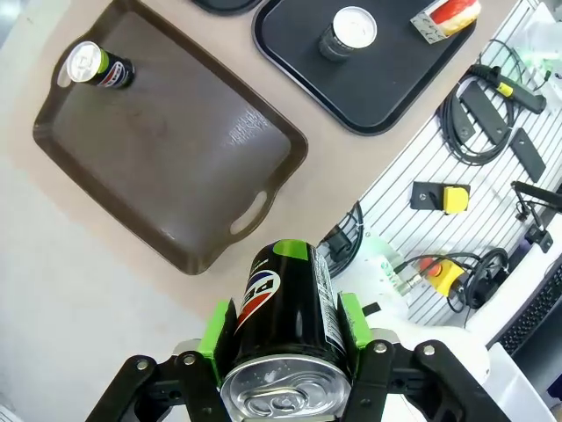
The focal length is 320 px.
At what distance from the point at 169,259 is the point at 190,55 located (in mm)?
318

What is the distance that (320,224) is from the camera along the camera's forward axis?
50.9 cm

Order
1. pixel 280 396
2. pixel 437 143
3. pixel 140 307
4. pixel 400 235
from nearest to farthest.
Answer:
pixel 280 396
pixel 140 307
pixel 437 143
pixel 400 235

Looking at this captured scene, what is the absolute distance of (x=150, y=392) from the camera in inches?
4.14

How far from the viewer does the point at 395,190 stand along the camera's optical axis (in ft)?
2.15

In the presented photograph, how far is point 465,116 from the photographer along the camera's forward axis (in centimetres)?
59.8

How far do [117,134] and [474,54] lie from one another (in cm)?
60.8

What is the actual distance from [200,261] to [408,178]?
1.508 ft

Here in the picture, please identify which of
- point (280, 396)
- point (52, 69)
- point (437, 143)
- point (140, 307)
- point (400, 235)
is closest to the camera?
point (280, 396)

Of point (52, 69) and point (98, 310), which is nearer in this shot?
point (52, 69)

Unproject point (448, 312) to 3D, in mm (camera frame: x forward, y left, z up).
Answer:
(745, -449, -261)

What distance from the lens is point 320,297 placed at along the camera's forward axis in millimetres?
153

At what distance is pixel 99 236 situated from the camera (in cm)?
49.5

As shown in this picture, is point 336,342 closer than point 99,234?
Yes

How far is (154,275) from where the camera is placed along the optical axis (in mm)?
522

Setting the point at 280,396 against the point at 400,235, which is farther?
the point at 400,235

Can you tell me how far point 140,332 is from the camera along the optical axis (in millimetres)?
567

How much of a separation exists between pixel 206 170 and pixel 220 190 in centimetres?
3.8

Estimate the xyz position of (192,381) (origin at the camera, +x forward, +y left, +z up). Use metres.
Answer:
(0.106, 0.033, -0.063)

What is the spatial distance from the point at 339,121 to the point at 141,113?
0.981 ft

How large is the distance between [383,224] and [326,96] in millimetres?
341

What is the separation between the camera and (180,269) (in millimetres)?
495

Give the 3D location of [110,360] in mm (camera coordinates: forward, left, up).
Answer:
(591, 381, -324)
